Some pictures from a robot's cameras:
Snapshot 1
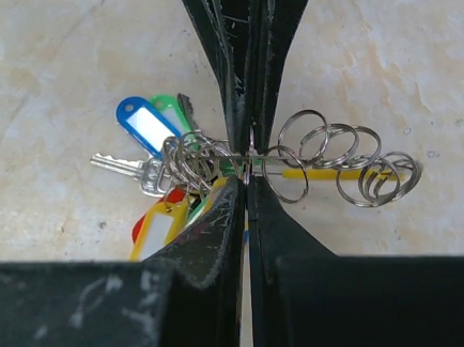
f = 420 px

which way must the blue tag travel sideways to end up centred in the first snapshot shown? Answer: Right.
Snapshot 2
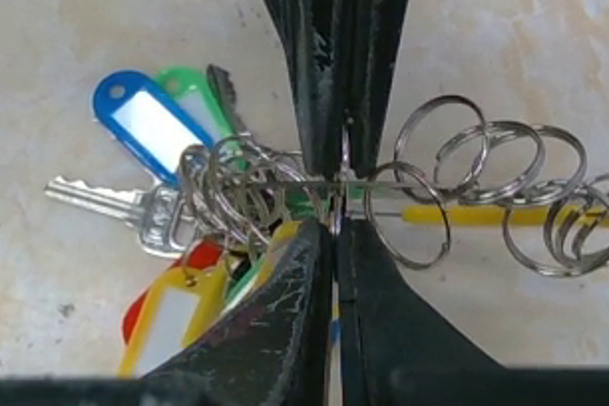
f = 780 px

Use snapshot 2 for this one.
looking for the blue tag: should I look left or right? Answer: Left.
